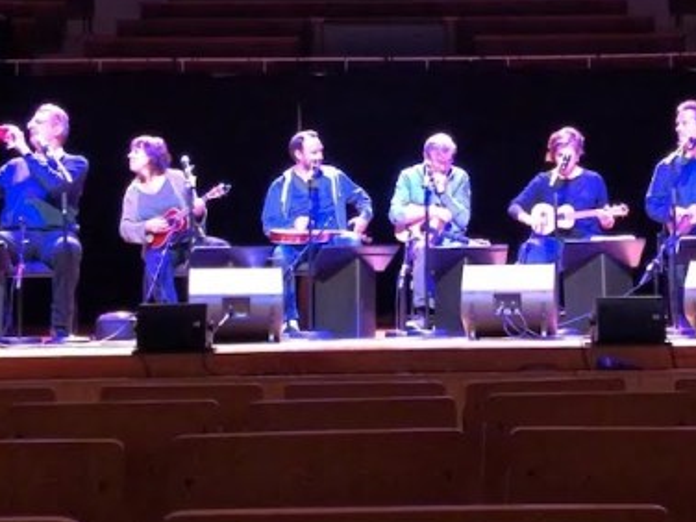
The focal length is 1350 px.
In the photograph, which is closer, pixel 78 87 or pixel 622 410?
pixel 622 410

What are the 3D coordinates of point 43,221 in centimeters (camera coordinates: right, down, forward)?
(-161, -21, 723)

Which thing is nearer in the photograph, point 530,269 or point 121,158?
point 530,269

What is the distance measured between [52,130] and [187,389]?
12.3ft

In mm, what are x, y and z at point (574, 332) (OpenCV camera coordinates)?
(1192, 375, 7060)

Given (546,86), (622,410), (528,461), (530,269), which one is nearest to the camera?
(528,461)

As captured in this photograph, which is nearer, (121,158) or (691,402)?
(691,402)

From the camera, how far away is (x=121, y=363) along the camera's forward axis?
535 centimetres

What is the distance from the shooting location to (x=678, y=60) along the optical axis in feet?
37.4

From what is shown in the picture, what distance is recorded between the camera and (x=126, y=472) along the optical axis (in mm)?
3083

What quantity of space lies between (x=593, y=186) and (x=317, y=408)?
4.93 m

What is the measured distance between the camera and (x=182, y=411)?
3.21 metres

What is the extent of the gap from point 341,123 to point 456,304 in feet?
12.3

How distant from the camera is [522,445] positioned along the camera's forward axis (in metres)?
2.46

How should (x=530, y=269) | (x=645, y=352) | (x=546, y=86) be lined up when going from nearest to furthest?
(x=645, y=352)
(x=530, y=269)
(x=546, y=86)

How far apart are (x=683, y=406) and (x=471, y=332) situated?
3.28 meters

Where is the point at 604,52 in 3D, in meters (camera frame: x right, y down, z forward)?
(2.29, -1.86, 11.89)

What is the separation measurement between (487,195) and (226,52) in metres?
2.91

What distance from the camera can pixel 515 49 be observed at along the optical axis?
11.9 meters

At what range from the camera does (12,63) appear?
10917 millimetres

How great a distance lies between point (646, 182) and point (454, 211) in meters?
3.31

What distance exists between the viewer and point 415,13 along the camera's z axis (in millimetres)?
13212

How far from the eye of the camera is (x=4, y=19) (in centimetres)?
1150
